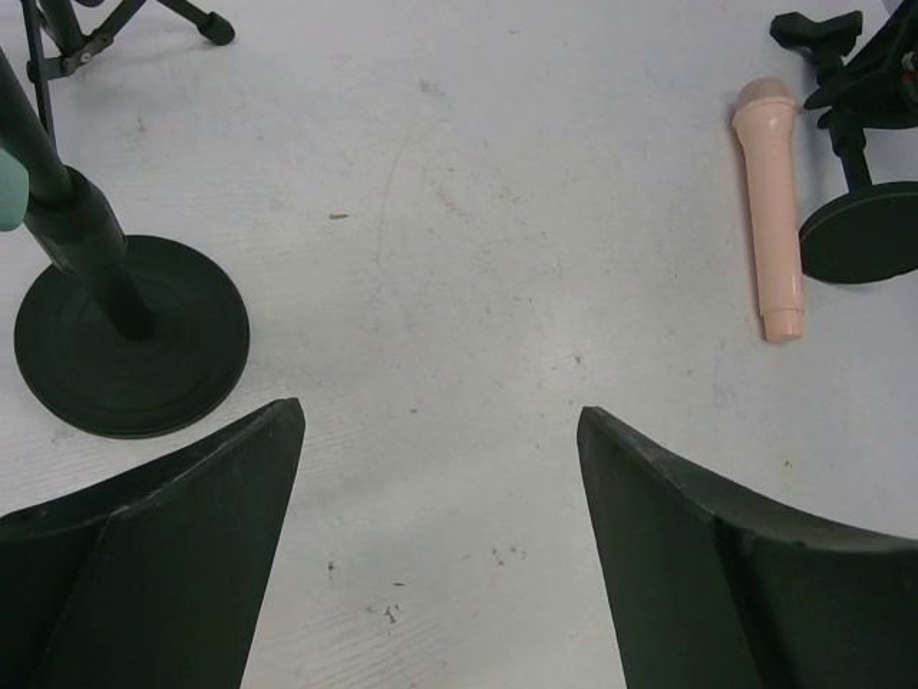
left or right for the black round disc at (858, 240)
Right, no doubt.
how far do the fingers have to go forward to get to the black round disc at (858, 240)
0.271m from the fingertips.
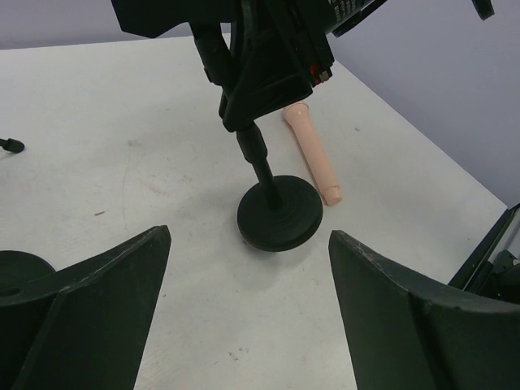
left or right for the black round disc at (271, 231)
Right, no doubt.
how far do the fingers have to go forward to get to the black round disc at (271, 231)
0.128m from the fingertips.
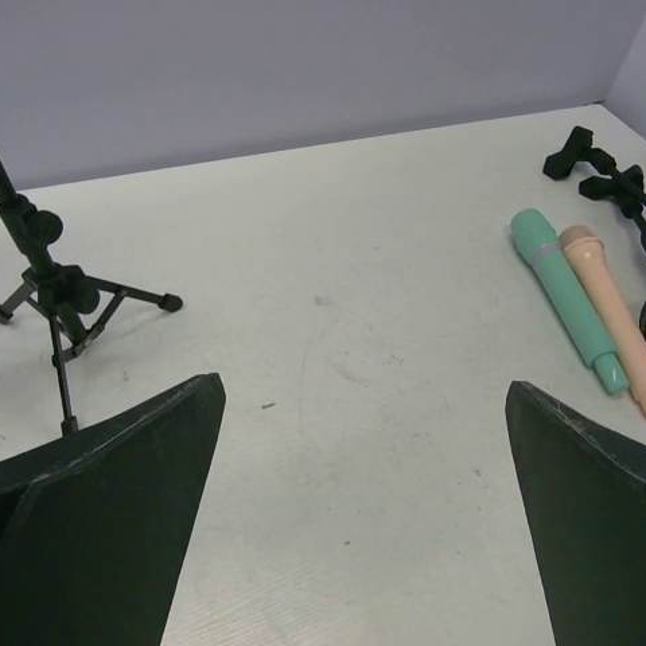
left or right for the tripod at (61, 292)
Left, no doubt.
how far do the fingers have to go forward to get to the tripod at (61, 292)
0.179m from the fingertips.
